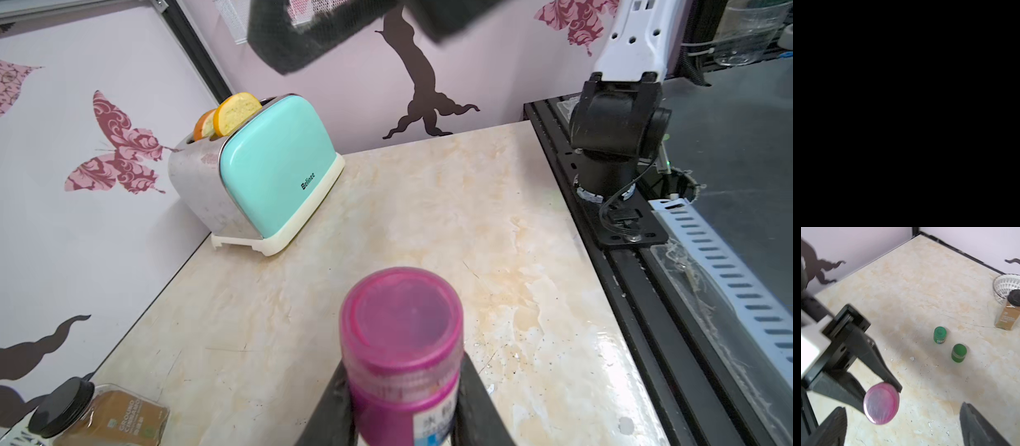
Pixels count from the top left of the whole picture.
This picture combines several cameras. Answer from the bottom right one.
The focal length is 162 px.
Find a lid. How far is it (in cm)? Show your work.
Pixel: (880, 401)
Edge pixels: (868, 390), (894, 416)
Size in the image = √((894 − 868)² + (416 − 390)²) = 37 px
True size ≈ 3.3 cm
Depth = focal length × true size / size in the image = 162 × 3.3 / 37 = 14.4 cm
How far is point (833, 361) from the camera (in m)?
0.177
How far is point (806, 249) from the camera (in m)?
0.594
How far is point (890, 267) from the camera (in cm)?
69.0
